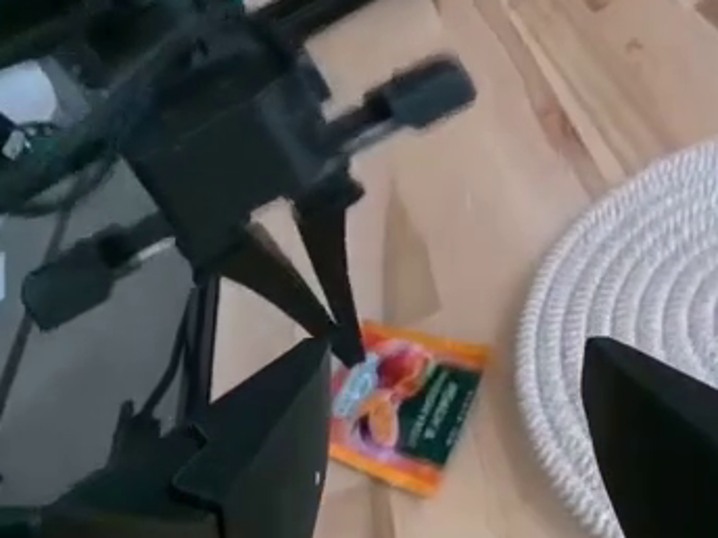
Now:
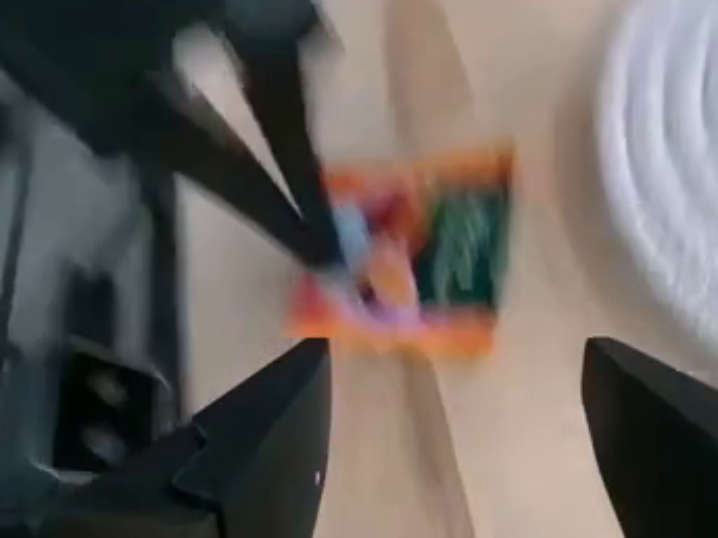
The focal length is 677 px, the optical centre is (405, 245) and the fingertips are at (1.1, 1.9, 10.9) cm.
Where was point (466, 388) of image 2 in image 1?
[413, 525]
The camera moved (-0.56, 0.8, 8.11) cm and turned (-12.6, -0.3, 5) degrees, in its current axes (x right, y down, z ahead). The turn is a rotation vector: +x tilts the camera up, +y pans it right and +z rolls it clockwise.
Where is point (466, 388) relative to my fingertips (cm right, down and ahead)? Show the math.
Same point in image 1: (413, 525)
Lens distortion: small
Without the rotation = (413, 525) rotated by (12.6, 0.3, -5) degrees = (433, 361)
Shift in x = 433 - 466 = -33 px
Pixels from centre = 433 - 405 = 28 px
Depth = (focal length × move right - pixels from centre × move ahead) / shift = (677 × (-0.56) - 28 × 8.11) / (-33) = (-379.12 - 227.08) / (-33) = -606.2 / (-33) = 18.4 cm
Right of the camera = (x - centre x) × depth / focal length = (466 - 405) × 18.4 / 677 = 1.7 cm
Down from the camera = (y - centre y) × depth / focal length = (388 - 245) × 18.4 / 677 = 3.9 cm
From the fingertips = (right, down, depth) - fingertips = (1.7, 3.9, 18.4) - (1.1, 1.9, 10.9) = (0.6, 2.0, 7.5) cm
Between the fingers? no
